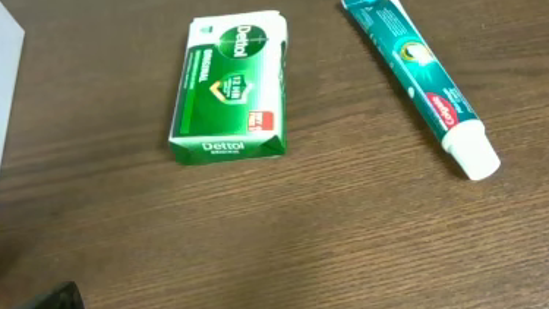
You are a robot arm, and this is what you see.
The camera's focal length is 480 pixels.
The distance from the camera to the green packet @ <226, 128> is 237 millimeters.
Measured across, the green packet @ <226, 128> comes to 56 millimeters.
The z-distance from the camera to the toothpaste tube @ <376, 9> is 293 millimeters.
The 3D distance between the green packet @ <226, 128> and the toothpaste tube @ <376, 9> comes to 124 millimeters.
